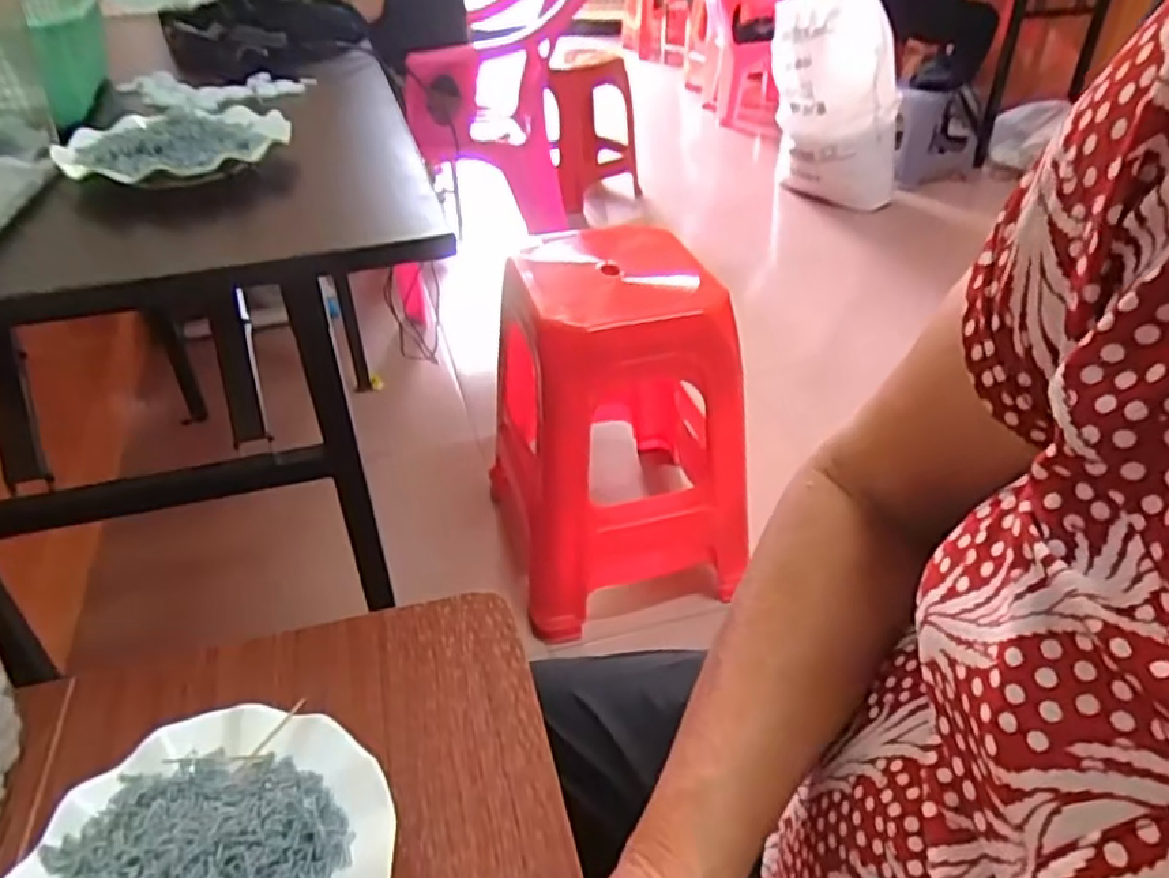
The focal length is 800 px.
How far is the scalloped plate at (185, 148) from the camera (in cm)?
68.1
